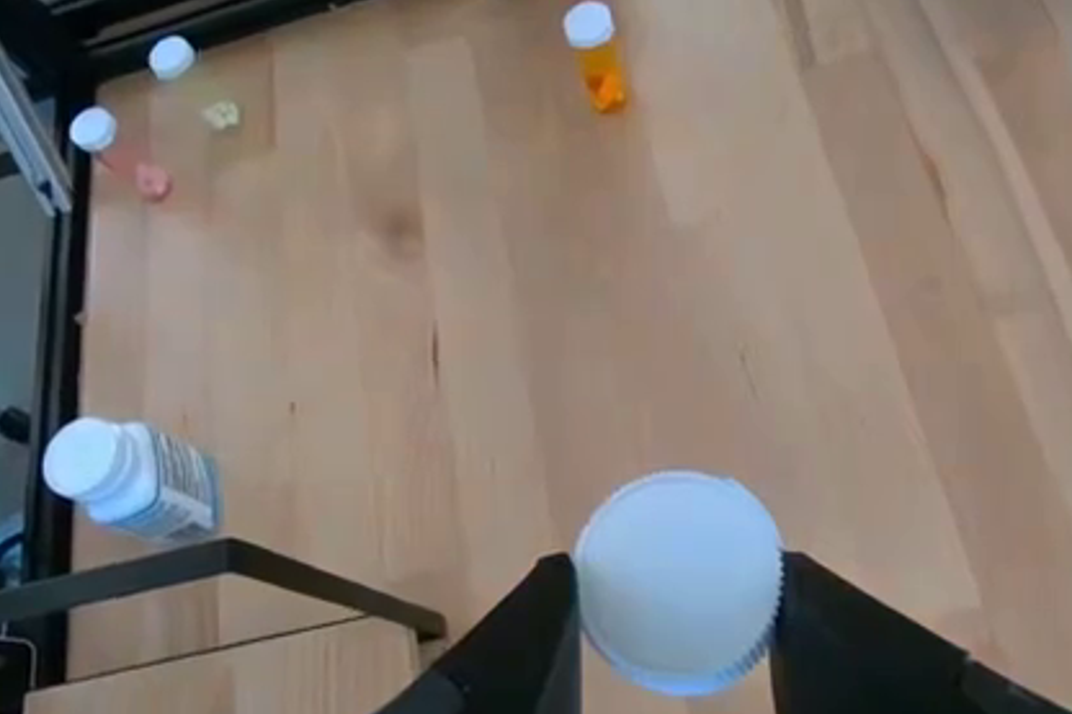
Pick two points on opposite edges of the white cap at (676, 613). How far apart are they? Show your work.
Actual size ~ 2.6 cm
Endpoints: (676, 472), (676, 694)
Apparent size = 694 - 472 = 222 px
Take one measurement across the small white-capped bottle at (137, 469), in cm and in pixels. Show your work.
Actual size ~ 5.2 cm
Endpoints: (118, 529), (151, 429)
Apparent size = sqrt((151 - 118)**2 + (529 - 429)**2) = 105 px
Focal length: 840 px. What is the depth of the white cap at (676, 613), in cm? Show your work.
Depth = focal length * actual size / apparent size = 840 * 2.6 / 222 = 9.8 cm
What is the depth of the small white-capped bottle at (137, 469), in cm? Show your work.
Depth = focal length * actual size / apparent size = 840 * 5.2 / 105 = 41.6 cm
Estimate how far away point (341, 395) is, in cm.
47.2
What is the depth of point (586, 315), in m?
0.458
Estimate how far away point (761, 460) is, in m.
0.410
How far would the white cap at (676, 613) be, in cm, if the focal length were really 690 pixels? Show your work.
Depth = focal length * actual size / apparent size = 690 * 2.6 / 222 = 8.1 cm
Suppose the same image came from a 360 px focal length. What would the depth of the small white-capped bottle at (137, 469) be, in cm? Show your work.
Depth = focal length * actual size / apparent size = 360 * 5.2 / 105 = 17.8 cm
